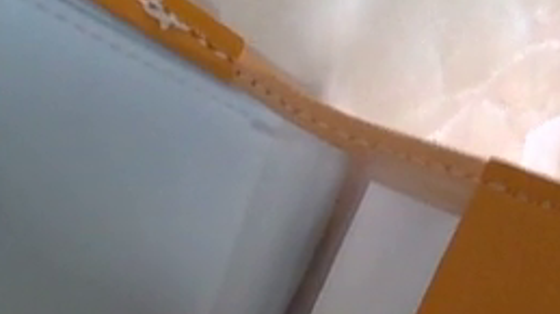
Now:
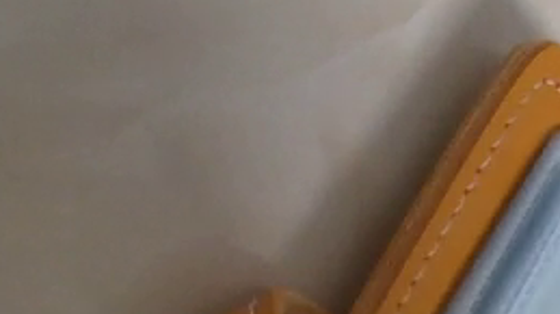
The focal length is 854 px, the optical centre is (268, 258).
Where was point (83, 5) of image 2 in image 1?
out of view
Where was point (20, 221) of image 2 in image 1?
out of view
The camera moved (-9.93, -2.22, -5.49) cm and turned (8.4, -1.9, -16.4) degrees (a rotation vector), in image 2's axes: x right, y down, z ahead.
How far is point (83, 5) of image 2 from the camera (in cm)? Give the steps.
Same point in image 1: out of view, so can't triangulate
Depth by eye ≈ 7.6 cm
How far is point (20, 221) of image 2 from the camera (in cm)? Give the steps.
Same point in image 1: out of view, so can't triangulate
Depth by eye ≈ 7.9 cm
